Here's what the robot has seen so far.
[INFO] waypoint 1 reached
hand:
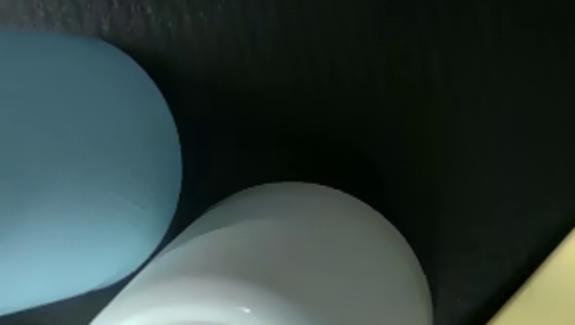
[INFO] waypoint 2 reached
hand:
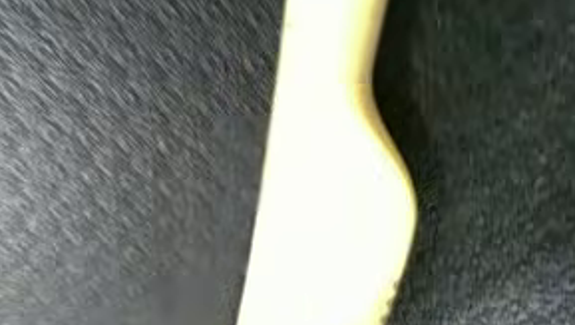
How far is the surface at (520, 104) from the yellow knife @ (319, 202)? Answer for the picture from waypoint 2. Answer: Around 3.1 centimeters, point to point.
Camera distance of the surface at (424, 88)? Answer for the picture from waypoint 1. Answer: Depth: 17.4 centimeters.
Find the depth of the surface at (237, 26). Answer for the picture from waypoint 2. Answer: About 9.7 centimeters from the camera.
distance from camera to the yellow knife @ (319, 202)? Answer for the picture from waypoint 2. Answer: The camera is 9.7 centimeters from the yellow knife @ (319, 202).
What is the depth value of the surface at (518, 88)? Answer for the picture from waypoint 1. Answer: The surface at (518, 88) sits about 17.0 centimeters away.
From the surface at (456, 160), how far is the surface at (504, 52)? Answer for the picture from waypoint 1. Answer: It comes to 3.0 centimeters.
